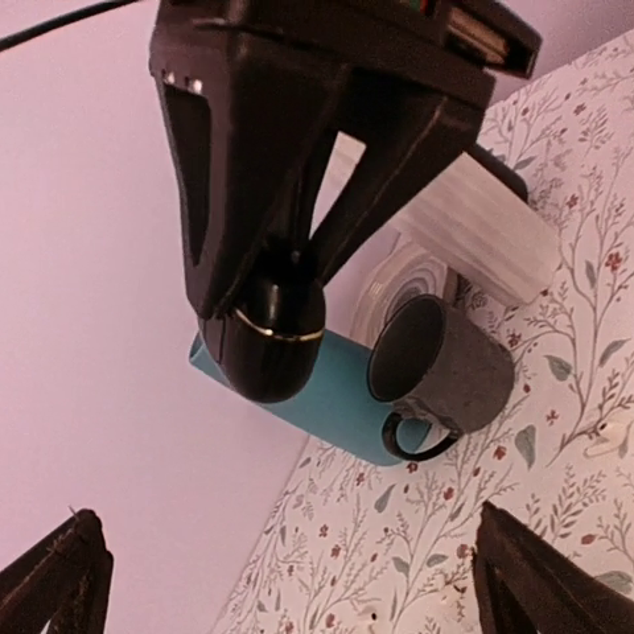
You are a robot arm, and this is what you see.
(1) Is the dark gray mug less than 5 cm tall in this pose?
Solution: no
